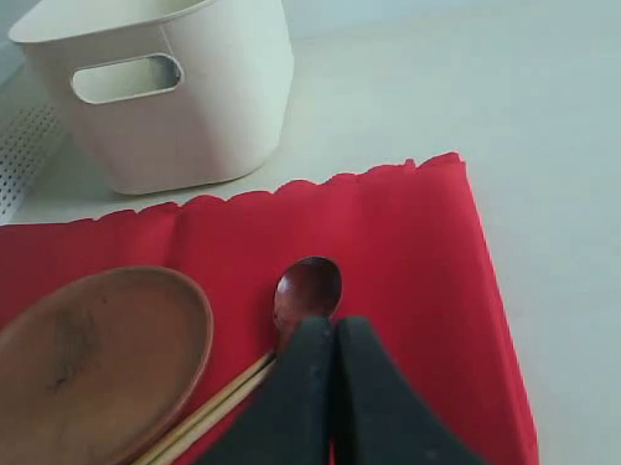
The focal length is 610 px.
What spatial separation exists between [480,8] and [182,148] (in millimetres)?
368

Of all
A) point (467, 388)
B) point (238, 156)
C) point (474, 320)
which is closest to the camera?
point (467, 388)

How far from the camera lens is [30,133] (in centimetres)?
56.4

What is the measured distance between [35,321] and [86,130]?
0.479 feet

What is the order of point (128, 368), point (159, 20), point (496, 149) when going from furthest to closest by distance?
point (496, 149) > point (159, 20) > point (128, 368)

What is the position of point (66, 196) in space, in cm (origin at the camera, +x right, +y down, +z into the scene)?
(-21.0, -3.2, 53.6)

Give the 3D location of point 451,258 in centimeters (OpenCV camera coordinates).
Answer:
(8.2, 1.5, 35.5)

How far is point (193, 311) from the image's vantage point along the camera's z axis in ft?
1.20

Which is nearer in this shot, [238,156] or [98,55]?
[98,55]

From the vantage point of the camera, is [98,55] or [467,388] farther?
[98,55]

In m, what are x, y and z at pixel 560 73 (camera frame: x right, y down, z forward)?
(0.208, -0.132, 0.496)

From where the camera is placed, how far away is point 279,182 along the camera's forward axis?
1.549ft

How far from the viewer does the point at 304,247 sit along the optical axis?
39.9cm

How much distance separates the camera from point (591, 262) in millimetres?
341

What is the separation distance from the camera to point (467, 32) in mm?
594

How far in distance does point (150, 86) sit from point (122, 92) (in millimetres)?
44

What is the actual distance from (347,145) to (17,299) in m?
0.26

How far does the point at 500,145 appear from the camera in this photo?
44.1 cm

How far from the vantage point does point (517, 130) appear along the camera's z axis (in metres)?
0.45

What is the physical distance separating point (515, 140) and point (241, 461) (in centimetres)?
41.3

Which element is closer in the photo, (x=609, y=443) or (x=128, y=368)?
(x=609, y=443)

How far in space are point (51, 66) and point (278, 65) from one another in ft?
0.62

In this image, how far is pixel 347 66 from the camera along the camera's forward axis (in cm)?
59.9
